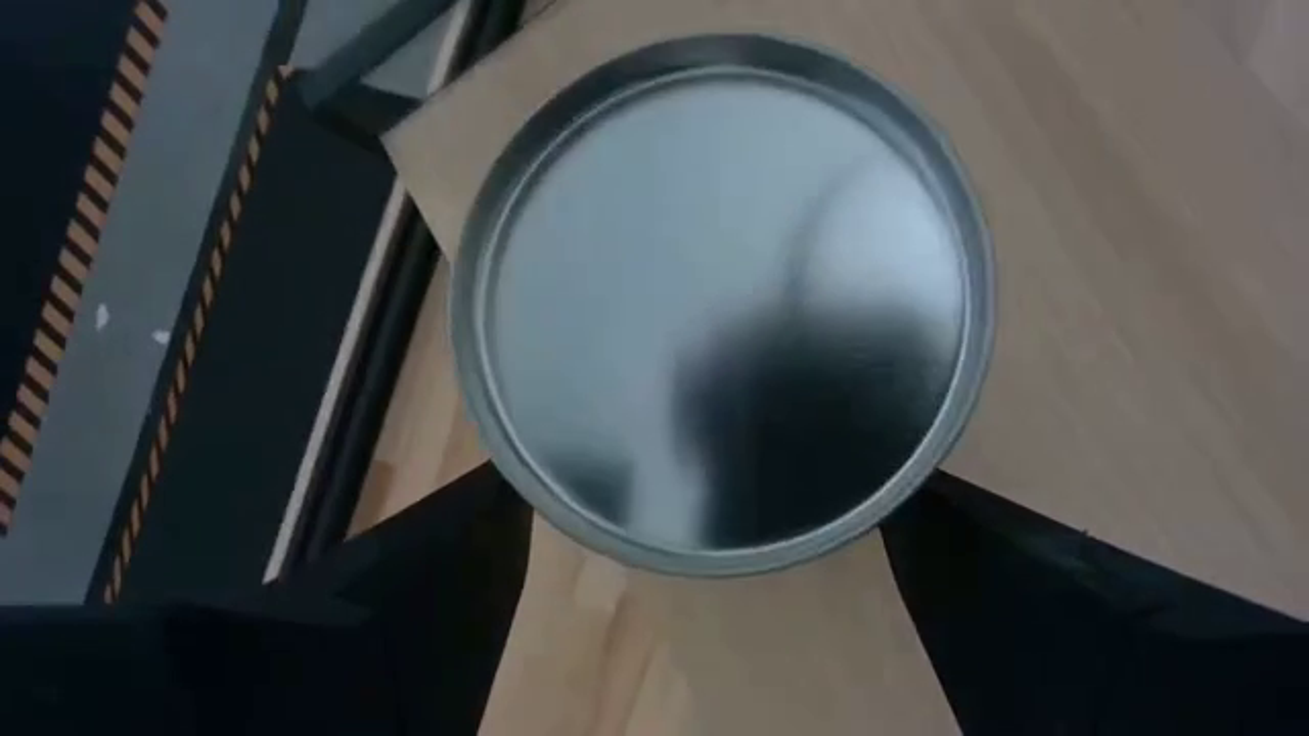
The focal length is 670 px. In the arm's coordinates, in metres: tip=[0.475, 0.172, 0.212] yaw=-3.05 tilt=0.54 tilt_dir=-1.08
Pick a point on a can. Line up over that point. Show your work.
Can: pixel (716, 287)
Going straight down, the gripper lands at: (720, 489)
Offset right in the image ≈ 0.005 m
Offset up in the image ≈ 0.025 m
Image right, in the arm's axes = (cos(yaw), sin(yaw)) = (cos(-3.05), sin(-3.05)) = (-0.996, -0.091)
Image up, in the arm's axes = (-sin(yaw), cos(yaw)) = (0.091, -0.996)
Move = offset right * image right + offset up * image up = 0.005 * (-0.996, -0.091) + 0.025 * (0.091, -0.996) = (-0.003, -0.025) m
New position = tip + move = (0.475, 0.172) + (-0.003, -0.025) = (0.472, 0.147) m
Length of the move = sqrt((-0.003)^2 + (-0.025)^2) = 0.025 m
Lined up before the move (within 0.02 m)? 0.025 >= 0.02, so no
